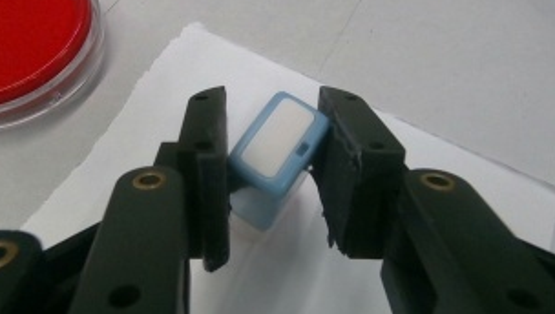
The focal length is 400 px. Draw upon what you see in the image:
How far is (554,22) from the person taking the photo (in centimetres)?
18.1

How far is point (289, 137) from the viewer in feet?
0.310

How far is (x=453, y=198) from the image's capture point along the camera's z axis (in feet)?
0.239

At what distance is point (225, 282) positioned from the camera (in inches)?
4.61

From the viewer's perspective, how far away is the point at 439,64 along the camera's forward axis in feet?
0.538

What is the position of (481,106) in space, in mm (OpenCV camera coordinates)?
(76, -19, 156)

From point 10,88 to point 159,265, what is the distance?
0.107 metres

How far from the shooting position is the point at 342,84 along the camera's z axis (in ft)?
0.508

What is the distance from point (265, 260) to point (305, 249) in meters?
0.013

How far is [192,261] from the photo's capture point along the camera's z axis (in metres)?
0.119

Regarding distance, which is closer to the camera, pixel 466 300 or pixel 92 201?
pixel 466 300

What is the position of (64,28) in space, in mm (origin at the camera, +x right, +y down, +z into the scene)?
(-78, -47, 140)

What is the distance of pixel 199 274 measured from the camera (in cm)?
11.7

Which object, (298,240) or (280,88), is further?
(280,88)

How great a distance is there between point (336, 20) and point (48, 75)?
11.5 centimetres

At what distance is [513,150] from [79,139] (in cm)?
15.5

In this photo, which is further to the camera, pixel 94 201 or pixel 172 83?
pixel 172 83
